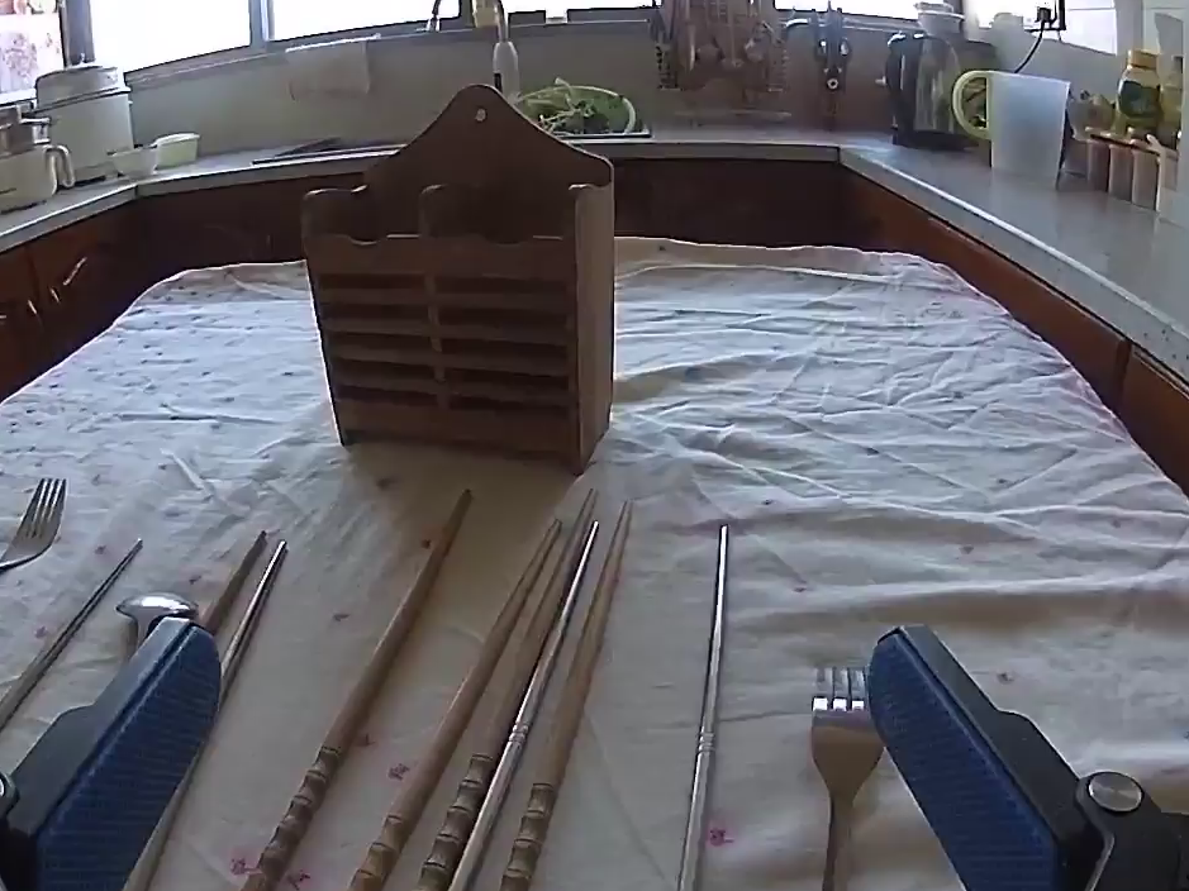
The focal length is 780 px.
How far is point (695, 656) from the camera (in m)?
0.262
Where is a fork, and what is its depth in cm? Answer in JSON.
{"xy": [41, 523], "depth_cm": 34.8}
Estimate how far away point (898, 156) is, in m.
1.154
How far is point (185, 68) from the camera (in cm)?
192.9
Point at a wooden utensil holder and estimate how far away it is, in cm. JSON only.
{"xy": [462, 277], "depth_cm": 36.5}
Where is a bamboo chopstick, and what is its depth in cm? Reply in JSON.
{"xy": [258, 889], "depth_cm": 17.3}
